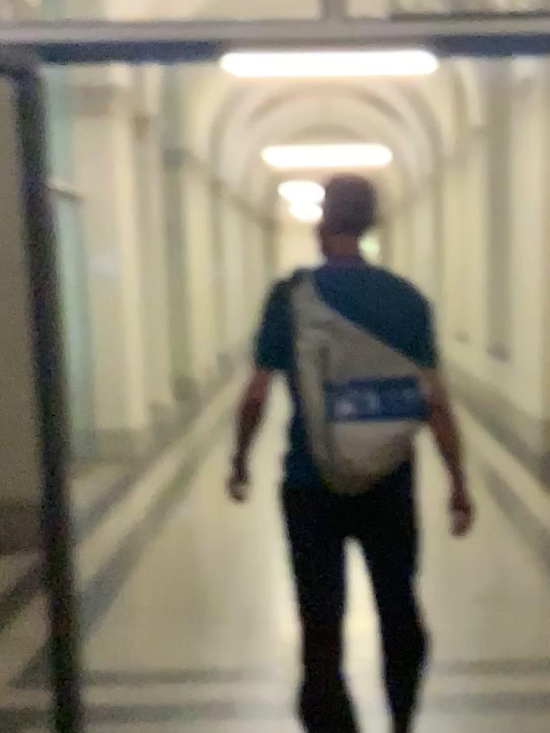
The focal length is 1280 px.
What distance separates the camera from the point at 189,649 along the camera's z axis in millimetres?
4956

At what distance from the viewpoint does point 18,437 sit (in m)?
4.34

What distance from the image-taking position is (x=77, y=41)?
3.73 m

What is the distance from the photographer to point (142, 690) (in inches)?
179

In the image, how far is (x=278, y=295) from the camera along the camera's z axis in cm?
358

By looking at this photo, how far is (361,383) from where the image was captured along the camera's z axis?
3.44m

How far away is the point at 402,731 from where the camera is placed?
351 centimetres

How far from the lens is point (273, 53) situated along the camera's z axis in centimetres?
370

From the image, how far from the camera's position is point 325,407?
344 cm
